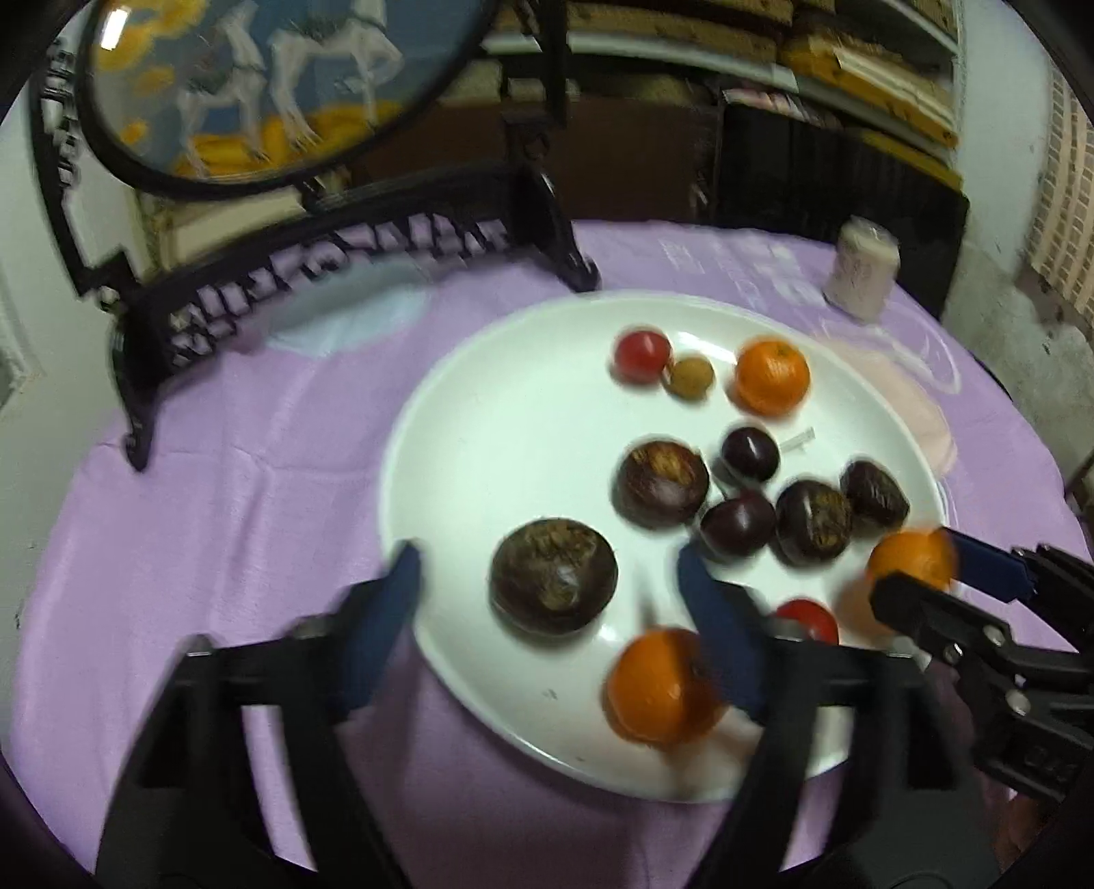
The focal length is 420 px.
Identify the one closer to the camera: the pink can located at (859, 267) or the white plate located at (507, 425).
The white plate.
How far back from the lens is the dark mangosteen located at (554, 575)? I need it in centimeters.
Approximately 12.6 centimeters.
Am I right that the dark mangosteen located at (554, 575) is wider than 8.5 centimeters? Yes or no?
No.
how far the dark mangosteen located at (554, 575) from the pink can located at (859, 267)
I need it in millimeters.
Approximately 380 millimeters.
